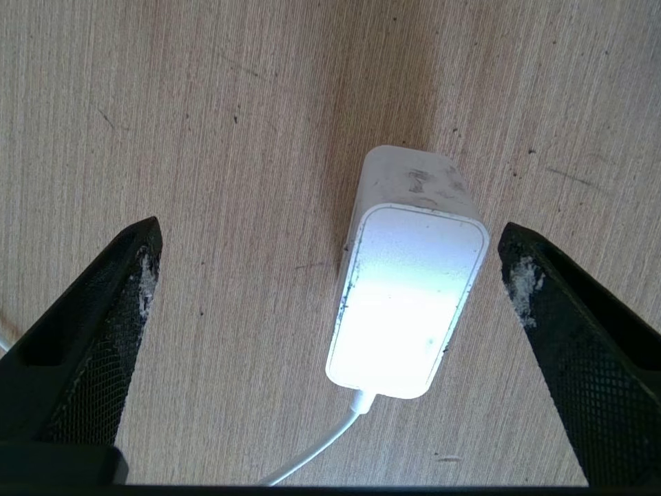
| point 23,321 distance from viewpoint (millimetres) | 174 |
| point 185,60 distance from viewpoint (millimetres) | 152 |
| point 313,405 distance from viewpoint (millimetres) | 180 |
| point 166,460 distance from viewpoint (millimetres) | 187 |
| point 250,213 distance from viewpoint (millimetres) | 163 |
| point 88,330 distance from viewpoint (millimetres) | 75 |
